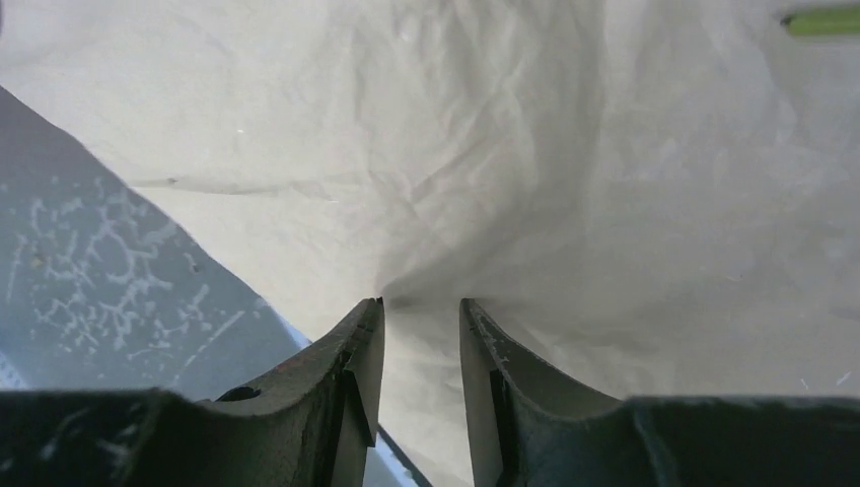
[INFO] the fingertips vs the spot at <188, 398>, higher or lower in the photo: higher
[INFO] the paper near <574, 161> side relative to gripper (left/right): right
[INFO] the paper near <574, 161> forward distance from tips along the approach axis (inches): 0.7
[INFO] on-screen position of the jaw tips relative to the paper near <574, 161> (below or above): below
